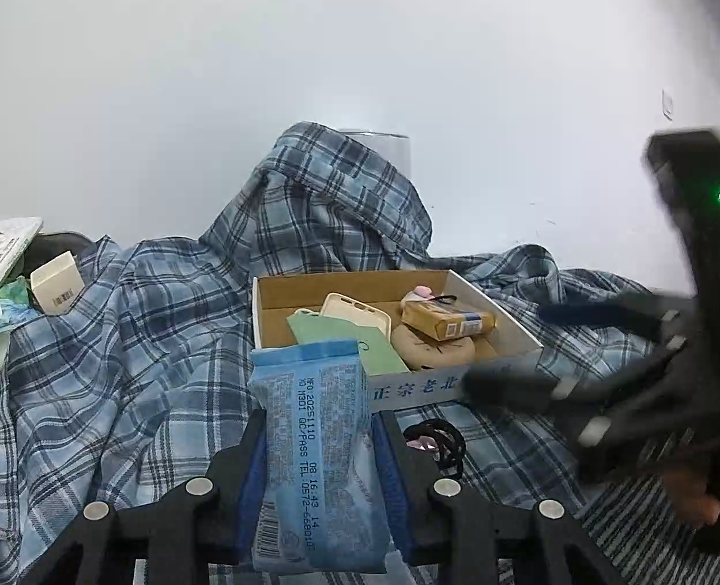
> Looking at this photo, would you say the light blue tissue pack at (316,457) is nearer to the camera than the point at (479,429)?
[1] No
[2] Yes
2
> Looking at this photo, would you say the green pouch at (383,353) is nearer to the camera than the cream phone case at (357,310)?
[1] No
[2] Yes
2
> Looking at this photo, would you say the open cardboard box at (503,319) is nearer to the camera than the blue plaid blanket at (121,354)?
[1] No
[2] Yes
1
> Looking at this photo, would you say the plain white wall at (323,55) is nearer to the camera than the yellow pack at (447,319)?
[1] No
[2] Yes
1
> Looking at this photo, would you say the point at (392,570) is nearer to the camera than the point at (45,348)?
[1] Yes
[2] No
1
